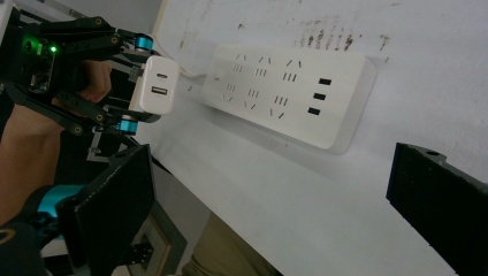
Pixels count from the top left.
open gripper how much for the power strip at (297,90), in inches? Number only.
3.3
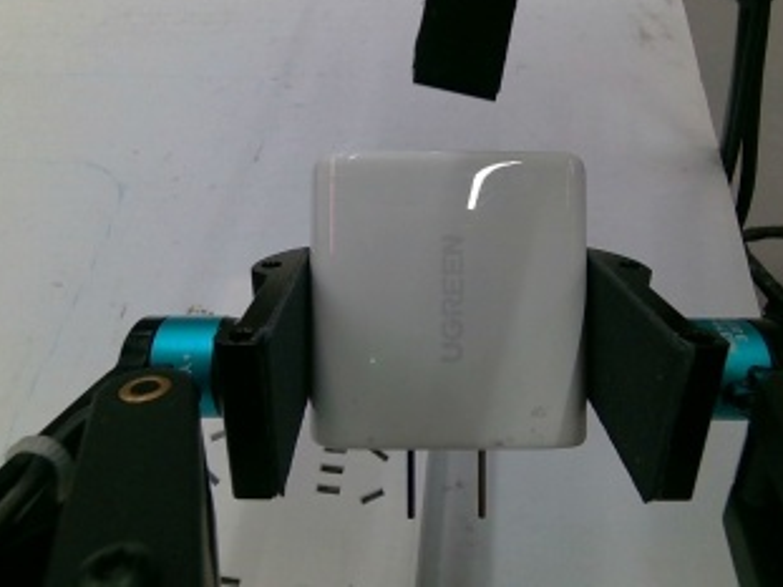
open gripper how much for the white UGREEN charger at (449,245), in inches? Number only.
1.6
